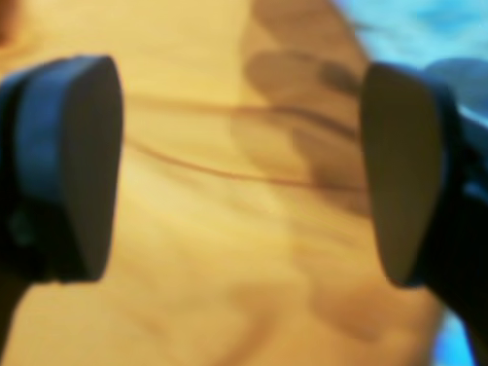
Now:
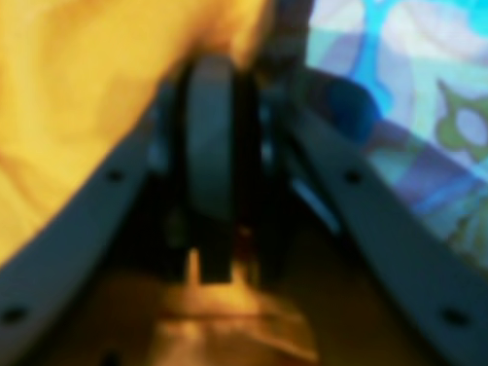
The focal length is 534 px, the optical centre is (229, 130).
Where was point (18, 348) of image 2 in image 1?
on the gripper
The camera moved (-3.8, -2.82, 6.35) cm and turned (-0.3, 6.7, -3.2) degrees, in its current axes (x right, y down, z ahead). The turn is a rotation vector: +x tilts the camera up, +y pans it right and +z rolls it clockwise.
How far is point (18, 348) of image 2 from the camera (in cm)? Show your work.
In image 1: it moves with the camera, so can't triangulate
Depth by eye ≈ 5.2 cm
